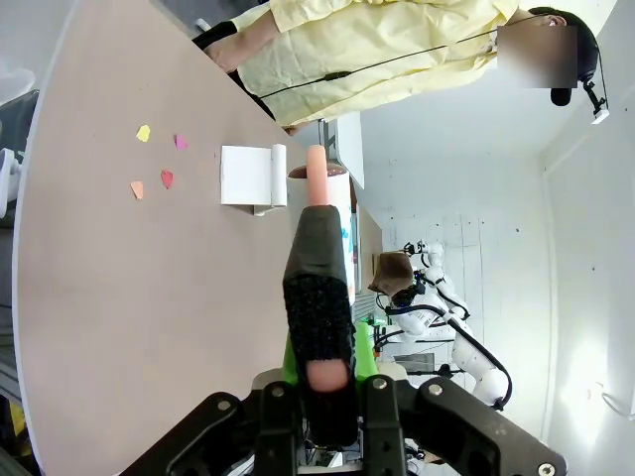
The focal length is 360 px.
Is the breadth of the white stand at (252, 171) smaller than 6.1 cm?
No.
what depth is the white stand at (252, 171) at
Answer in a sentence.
The white stand at (252, 171) is at a depth of 59.1 cm.
